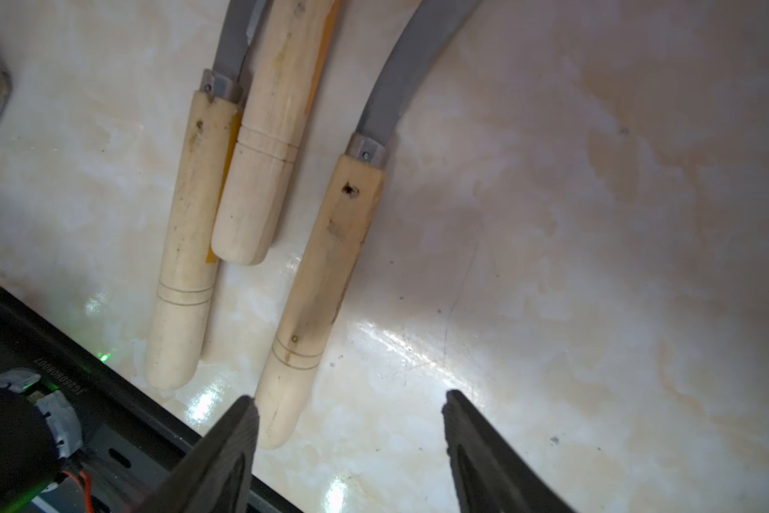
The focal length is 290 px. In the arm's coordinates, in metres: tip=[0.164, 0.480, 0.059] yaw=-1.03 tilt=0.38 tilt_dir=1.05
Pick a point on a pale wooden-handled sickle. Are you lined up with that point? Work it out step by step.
Pale wooden-handled sickle: pixel (290, 57)
Going straight down, the gripper lands at: (371, 350)
Gap right in the picture: about -0.028 m
Gap up in the picture: about 0.111 m
Picture right, in the arm's axes = (cos(yaw), sin(yaw)) = (cos(-1.03), sin(-1.03)) = (0.515, -0.857)
Picture up, in the arm's axes = (-sin(yaw), cos(yaw)) = (0.857, 0.515)
Move = gap right * picture right + gap up * picture up = -0.028 * (0.515, -0.857) + 0.111 * (0.857, 0.515) = (0.081, 0.081) m
Target = tip + move = (0.164, 0.480) + (0.081, 0.081) = (0.245, 0.561) m
Distance to move = sqrt(0.081^2 + 0.081^2) = 0.115 m
Lined up (within 0.02 m)? 0.115 >= 0.02, so no
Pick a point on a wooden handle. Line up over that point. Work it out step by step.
Wooden handle: pixel (356, 184)
Going straight down, the gripper lands at: (371, 350)
Gap right in the picture: about -0.004 m
Gap up in the picture: about 0.070 m
Picture right, in the arm's axes = (cos(yaw), sin(yaw)) = (cos(-1.03), sin(-1.03)) = (0.515, -0.857)
Picture up, in the arm's axes = (-sin(yaw), cos(yaw)) = (0.857, 0.515)
Move = gap right * picture right + gap up * picture up = -0.004 * (0.515, -0.857) + 0.070 * (0.857, 0.515) = (0.058, 0.039) m
Target = tip + move = (0.164, 0.480) + (0.058, 0.039) = (0.222, 0.519) m
Distance to move = sqrt(0.058^2 + 0.039^2) = 0.070 m
Lined up before moving (within 0.02 m)? 0.070 >= 0.02, so no
